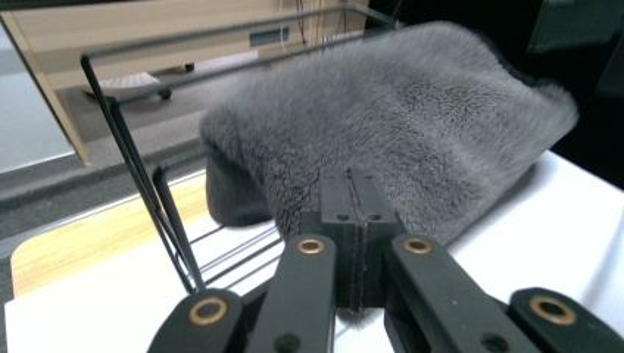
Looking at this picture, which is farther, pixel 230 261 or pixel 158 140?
pixel 158 140

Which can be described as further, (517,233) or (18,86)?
(18,86)

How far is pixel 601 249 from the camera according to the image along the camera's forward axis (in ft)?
1.449

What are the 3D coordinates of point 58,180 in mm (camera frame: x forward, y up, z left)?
(1207, -13, 969)

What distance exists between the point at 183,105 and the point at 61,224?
0.814m

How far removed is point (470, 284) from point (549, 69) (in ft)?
4.605

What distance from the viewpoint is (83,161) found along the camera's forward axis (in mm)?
1273

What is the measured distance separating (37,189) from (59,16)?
2.010 ft

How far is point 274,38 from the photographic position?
1512mm

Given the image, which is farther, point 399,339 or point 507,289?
point 507,289

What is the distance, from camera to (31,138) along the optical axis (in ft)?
3.679

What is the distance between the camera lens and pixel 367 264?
84 millimetres

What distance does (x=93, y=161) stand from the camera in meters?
1.313

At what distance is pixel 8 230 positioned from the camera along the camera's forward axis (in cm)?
105.9

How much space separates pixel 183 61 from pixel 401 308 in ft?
4.783

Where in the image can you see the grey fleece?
[381,138]

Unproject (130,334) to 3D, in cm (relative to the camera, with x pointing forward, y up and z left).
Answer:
(30.8, -15.4, 17.7)

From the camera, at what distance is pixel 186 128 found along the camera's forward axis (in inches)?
60.20
